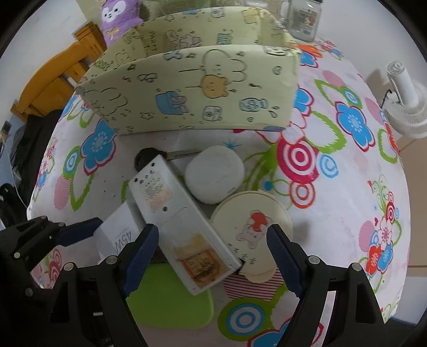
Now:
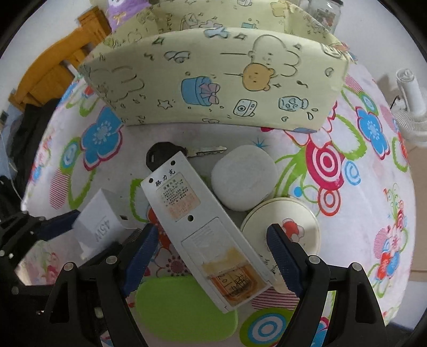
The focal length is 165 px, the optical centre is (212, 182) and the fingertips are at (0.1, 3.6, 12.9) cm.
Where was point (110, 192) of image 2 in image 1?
[106, 192]
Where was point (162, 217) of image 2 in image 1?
[144, 209]
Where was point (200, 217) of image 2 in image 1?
[172, 208]
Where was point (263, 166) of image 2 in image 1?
[229, 163]
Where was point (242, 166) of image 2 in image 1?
[210, 163]
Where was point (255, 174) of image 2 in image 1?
[222, 170]
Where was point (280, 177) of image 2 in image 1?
[250, 173]
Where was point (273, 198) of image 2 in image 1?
[241, 192]
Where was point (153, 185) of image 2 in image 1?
[137, 184]
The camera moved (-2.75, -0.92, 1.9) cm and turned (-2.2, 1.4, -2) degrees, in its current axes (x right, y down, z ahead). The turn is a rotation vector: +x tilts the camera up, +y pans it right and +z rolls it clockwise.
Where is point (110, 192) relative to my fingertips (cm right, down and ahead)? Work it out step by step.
Match in image 1: (106, 192)
Lens distortion: too large to triangulate
Depth by eye ≈ 13.4 cm
Right of the camera ≈ -9.7 cm
Down from the camera ≈ 0.9 cm
From the fingertips = (right, down, depth) − fingertips = (-9.7, 0.9, 13.4) − (0.1, 3.6, 12.9) = (-9.8, -2.7, 0.5) cm
Between the fingers? no
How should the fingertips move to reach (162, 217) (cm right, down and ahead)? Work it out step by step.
Match in image 1: (144, 209)
Lens distortion: too large to triangulate
Depth by eye ≈ 11.4 cm
Right of the camera ≈ -3.6 cm
Down from the camera ≈ 2.5 cm
From the fingertips = (right, down, depth) − fingertips = (-3.6, 2.5, 11.4) − (0.1, 3.6, 12.9) = (-3.7, -1.1, -1.5) cm
Between the fingers? maybe
